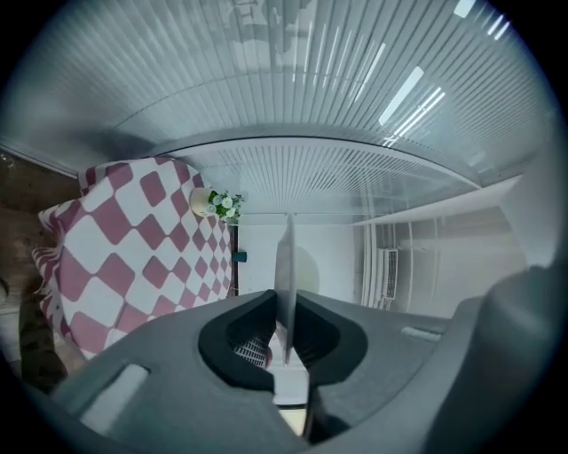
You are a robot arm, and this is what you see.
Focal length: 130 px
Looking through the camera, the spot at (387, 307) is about 1.91 m away.
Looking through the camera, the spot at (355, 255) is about 2.58 m away.
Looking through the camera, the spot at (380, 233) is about 2.18 m away.
